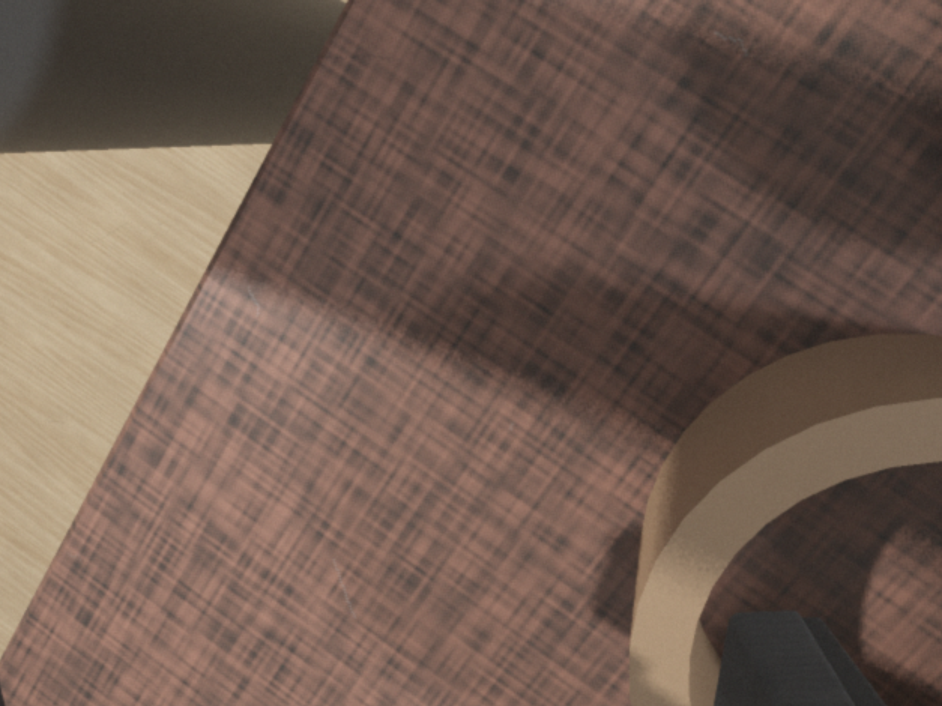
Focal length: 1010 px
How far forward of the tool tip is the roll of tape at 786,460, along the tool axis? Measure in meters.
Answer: 0.03 meters
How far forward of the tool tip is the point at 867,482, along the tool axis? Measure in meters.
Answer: 0.07 meters
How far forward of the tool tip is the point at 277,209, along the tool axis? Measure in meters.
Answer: 0.12 meters
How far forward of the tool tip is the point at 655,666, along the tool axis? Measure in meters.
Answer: 0.03 meters
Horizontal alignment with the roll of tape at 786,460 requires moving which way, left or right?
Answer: Right
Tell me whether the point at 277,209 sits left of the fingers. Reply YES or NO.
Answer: YES
